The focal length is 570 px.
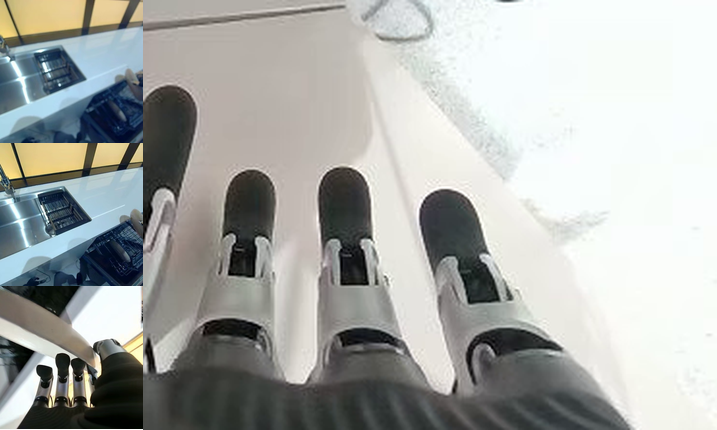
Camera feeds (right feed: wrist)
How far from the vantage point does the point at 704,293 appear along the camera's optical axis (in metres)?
0.58

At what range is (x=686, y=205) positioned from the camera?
0.55 m

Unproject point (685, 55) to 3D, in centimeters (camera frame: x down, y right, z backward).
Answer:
(-12.4, 18.7, -51.6)

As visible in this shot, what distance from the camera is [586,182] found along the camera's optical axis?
55.2 centimetres

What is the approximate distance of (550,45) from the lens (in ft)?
1.70

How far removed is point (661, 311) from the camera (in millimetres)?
584

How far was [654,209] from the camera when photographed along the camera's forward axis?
0.56 meters

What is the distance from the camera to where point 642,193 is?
1.815ft

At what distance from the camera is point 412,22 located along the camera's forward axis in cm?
51.2

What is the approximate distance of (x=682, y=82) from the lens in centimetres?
52.3

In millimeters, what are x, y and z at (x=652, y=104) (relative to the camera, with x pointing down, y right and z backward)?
(-88, 169, -529)
